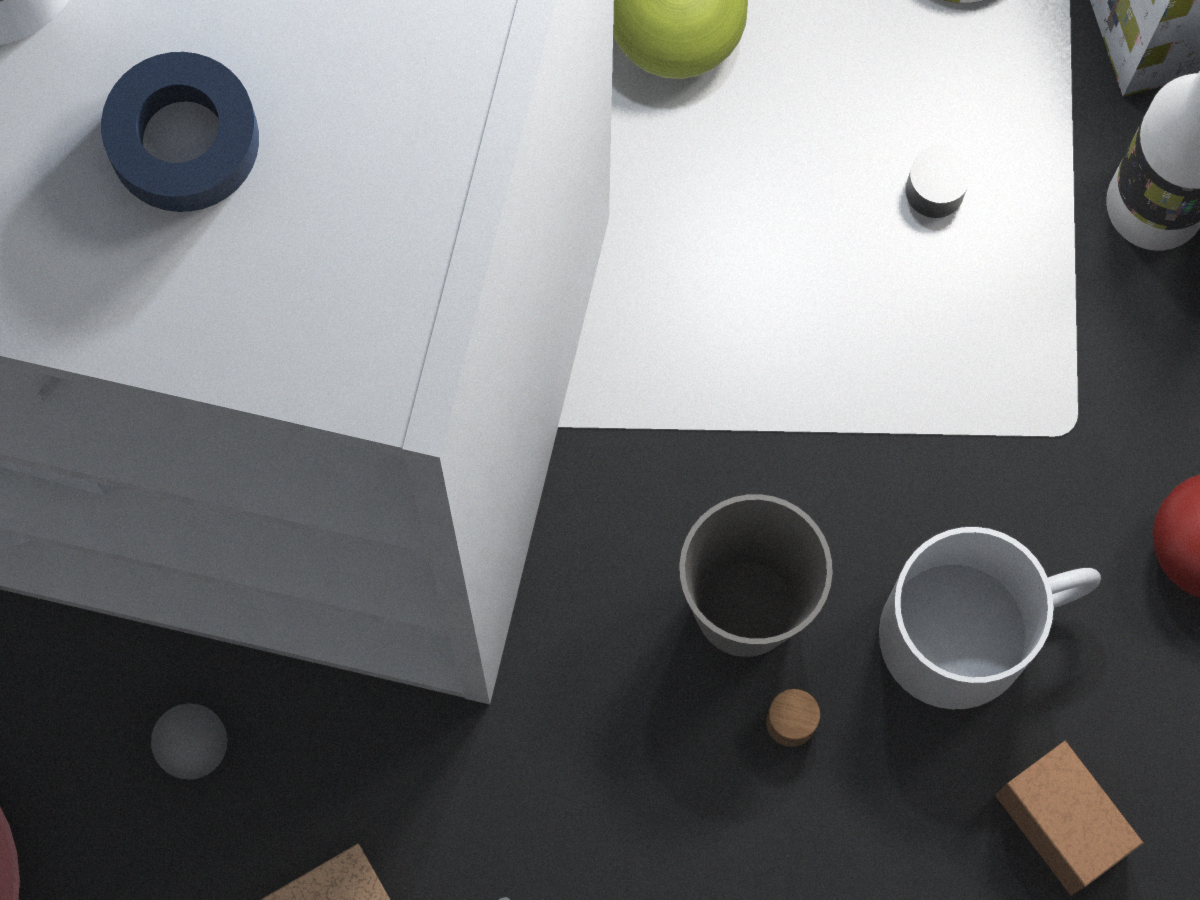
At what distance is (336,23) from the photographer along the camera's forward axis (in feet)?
3.932

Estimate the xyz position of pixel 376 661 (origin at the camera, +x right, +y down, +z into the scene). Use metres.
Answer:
(-0.128, 0.121, 1.735)

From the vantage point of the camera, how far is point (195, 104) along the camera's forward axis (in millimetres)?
1190

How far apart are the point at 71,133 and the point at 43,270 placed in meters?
0.057

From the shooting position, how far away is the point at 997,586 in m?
1.759

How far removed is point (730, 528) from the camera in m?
1.699

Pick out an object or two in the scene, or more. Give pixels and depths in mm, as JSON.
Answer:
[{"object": "cup", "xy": [754, 573], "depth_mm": 1760}, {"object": "box", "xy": [1068, 818], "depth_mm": 1678}]

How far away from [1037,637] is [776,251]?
0.290 m

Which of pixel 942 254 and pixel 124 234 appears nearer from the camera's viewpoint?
pixel 124 234

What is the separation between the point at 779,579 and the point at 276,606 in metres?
0.291

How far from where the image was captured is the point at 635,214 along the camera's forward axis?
181.5cm

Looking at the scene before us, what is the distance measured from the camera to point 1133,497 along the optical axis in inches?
69.92

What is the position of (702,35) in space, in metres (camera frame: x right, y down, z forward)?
(0.060, -0.243, 1.772)

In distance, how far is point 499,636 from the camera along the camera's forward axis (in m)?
1.695

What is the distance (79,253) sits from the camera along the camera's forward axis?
1175 mm

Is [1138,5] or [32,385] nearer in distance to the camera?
[32,385]

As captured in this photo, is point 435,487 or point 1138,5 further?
point 1138,5

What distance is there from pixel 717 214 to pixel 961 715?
0.332m
